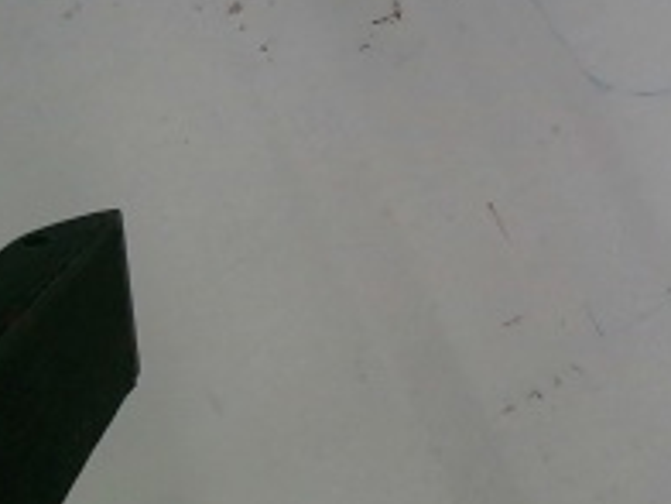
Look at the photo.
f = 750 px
### From the camera's point of view, is the spot at (x=46, y=358) or the spot at (x=172, y=423) farther away?
The spot at (x=172, y=423), it's more distant.

### Roughly how far is the spot at (x=501, y=498) from the spot at (x=227, y=152) in the actual scene? Round it.
It's about 17 centimeters.

### Can you tell how far the spot at (x=323, y=156) is from the camera? Round it.
Close to 30 centimeters.

### How much is the distance from the spot at (x=323, y=156) to the spot at (x=306, y=73)? Round it.
Best guess: 4 centimeters.

### camera to the spot at (x=628, y=210) distance pls
Round it.
Looks like 28 centimeters.

